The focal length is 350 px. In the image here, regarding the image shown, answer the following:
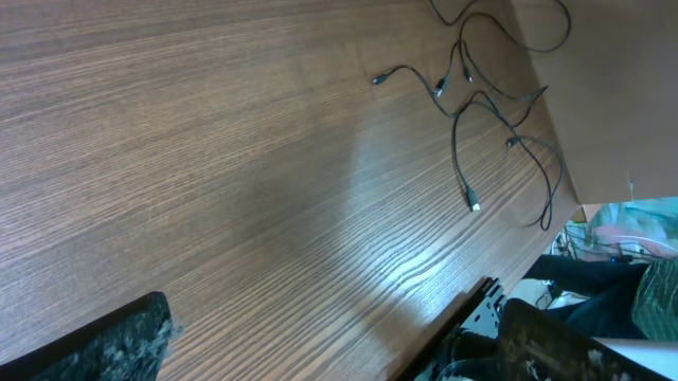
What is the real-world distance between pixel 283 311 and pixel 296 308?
0.053ft

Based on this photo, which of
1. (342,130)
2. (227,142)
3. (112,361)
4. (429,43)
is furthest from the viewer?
(429,43)

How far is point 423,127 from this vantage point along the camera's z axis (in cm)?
54.9

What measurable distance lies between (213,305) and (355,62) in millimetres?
363

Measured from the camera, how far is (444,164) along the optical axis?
1.859ft

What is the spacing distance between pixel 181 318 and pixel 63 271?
0.11m

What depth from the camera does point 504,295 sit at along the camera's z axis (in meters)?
0.59

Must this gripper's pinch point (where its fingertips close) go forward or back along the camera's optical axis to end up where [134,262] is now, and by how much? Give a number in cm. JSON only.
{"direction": "forward", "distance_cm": 22.5}

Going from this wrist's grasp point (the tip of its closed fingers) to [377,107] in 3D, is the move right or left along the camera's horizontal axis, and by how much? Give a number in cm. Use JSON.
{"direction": "right", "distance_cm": 5.6}

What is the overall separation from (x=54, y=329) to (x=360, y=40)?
0.48 metres

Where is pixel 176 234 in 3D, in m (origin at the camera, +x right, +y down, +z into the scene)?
(-0.164, 0.043, 0.342)

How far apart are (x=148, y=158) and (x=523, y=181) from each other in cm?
66.3

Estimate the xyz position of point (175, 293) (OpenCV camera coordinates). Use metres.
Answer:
(-0.162, 0.101, 0.336)

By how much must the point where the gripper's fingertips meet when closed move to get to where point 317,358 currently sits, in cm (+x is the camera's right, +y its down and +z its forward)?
(-2.6, 16.7, 31.4)

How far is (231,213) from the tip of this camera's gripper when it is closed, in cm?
30.2

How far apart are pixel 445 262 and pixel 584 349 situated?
50.0cm

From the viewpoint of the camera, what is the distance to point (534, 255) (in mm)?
683

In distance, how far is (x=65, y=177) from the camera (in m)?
0.30

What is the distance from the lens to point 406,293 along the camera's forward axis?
1.622 ft

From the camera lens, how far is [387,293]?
47.5cm

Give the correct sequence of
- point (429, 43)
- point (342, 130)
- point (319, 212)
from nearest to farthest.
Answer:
point (319, 212), point (342, 130), point (429, 43)

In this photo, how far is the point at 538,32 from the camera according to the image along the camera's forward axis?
73.5cm

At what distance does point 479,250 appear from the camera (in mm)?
592

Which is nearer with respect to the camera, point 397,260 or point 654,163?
point 397,260

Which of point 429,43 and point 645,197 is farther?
point 645,197

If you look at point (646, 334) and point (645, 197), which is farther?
point (646, 334)

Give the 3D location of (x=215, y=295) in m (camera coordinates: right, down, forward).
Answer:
(-0.129, 0.109, 0.356)
